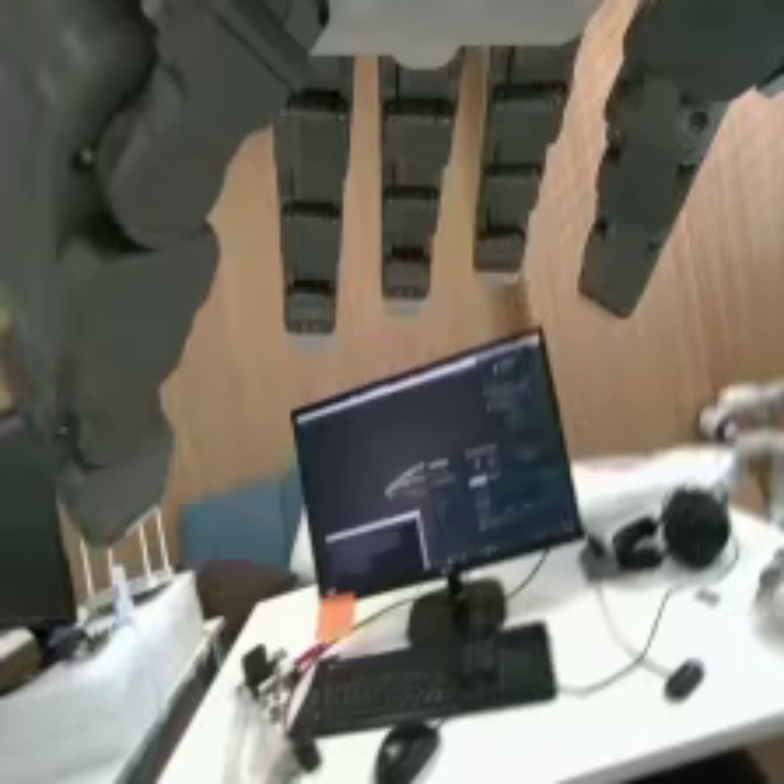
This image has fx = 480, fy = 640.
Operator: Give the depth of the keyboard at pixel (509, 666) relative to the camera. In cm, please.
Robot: 78.3 centimetres.
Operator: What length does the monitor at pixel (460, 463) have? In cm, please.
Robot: 53.0 centimetres.
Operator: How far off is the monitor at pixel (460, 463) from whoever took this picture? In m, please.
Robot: 0.968 metres.
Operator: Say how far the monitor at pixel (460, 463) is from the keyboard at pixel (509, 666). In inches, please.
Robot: 11.8 inches.
